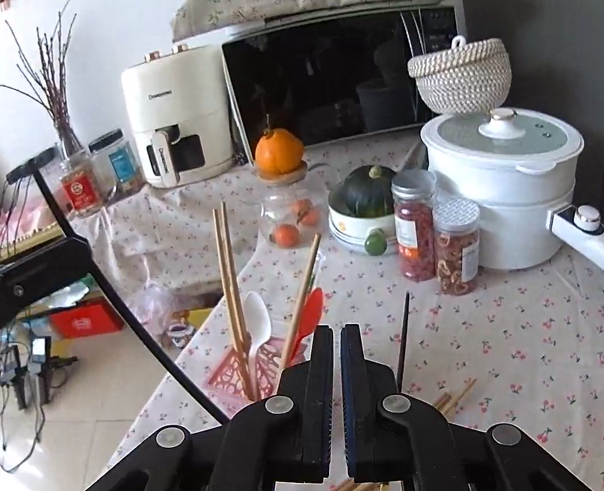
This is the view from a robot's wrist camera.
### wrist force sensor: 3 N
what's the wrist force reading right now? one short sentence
The wrist force sensor reads 3 N.

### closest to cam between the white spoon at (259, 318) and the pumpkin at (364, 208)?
white spoon

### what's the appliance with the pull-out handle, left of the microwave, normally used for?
Air frying food

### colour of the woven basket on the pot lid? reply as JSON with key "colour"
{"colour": "white"}

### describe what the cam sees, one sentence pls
A black gripper is over a table with a floral cloth, with chopsticks and spoons in a holder, jars, a lidded pot and other kitchen appliances around it.

